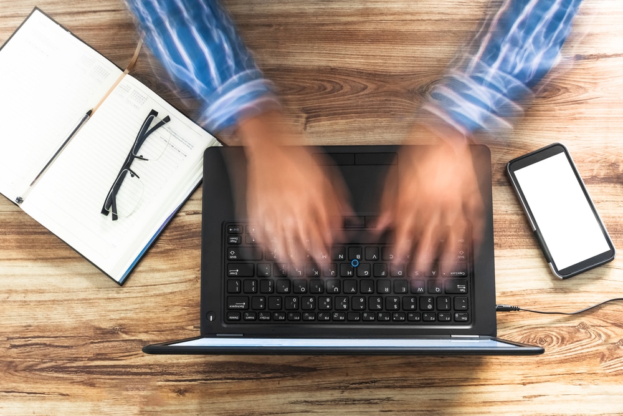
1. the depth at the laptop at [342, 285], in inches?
approximately 25.7 in
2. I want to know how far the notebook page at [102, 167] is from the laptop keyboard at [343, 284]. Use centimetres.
approximately 31.4 cm
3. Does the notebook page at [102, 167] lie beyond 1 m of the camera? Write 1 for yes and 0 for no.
0
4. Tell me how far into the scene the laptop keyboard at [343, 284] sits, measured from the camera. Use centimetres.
approximately 65.2 cm
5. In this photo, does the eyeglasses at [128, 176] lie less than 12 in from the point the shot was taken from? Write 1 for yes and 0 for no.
0
